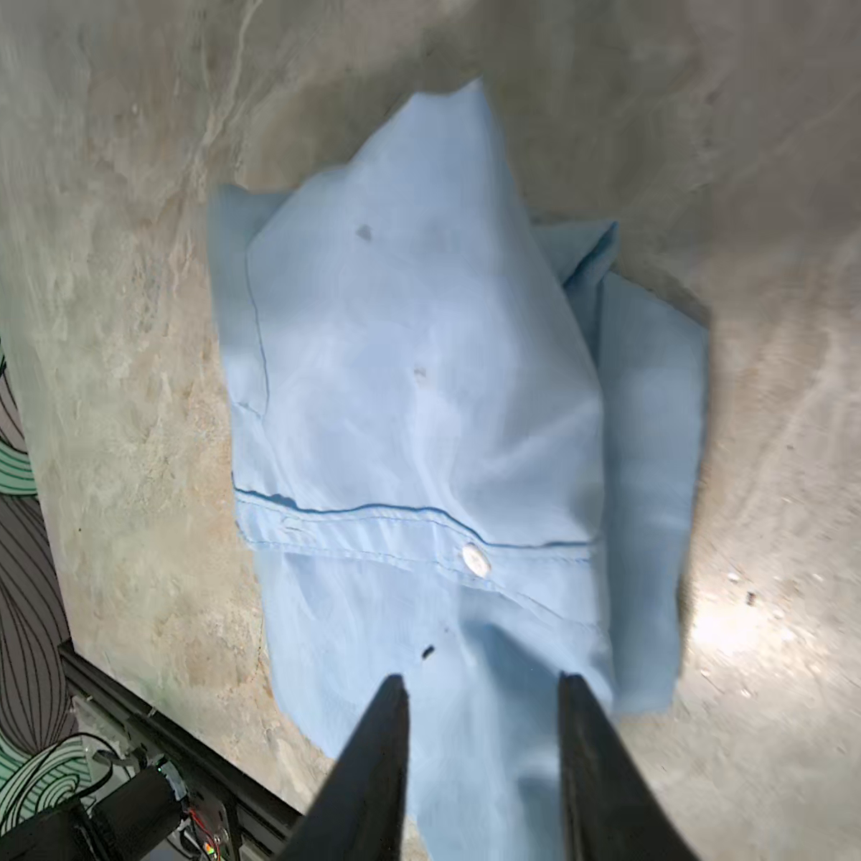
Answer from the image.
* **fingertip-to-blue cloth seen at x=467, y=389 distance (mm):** 68
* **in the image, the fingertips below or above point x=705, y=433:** below
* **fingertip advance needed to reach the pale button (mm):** 62
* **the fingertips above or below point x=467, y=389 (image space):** below
